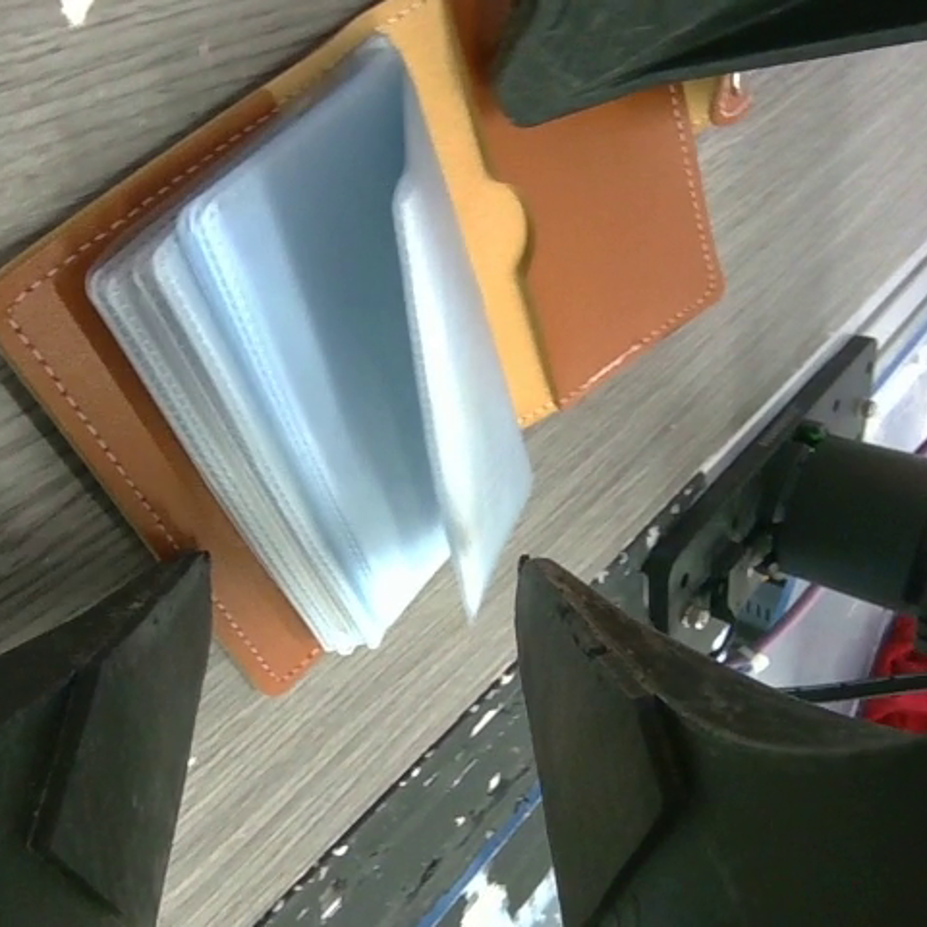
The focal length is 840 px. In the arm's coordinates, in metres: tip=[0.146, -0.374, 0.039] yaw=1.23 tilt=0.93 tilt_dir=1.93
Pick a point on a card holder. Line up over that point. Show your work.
Card holder: at (618, 232)
Going straight down, the gripper lands at: (348, 564)
Offset right in the picture ≈ 0.088 m
Offset up in the picture ≈ 0.054 m
Picture right, in the arm's axes = (cos(yaw), sin(yaw)) = (cos(1.23), sin(1.23)) = (0.334, 0.942)
Picture up, in the arm's axes = (-sin(yaw), cos(yaw)) = (-0.942, 0.334)
Move = offset right · picture right + offset up · picture up = 0.088 · (0.334, 0.942) + 0.054 · (-0.942, 0.334) = (-0.021, 0.101) m
Goal = tip + move = (0.146, -0.374) + (-0.021, 0.101) = (0.125, -0.273) m
Distance to move = √((-0.021)² + 0.101²) = 0.103 m
Already lined up (within 0.02 m)? 0.103 ≥ 0.02, so no
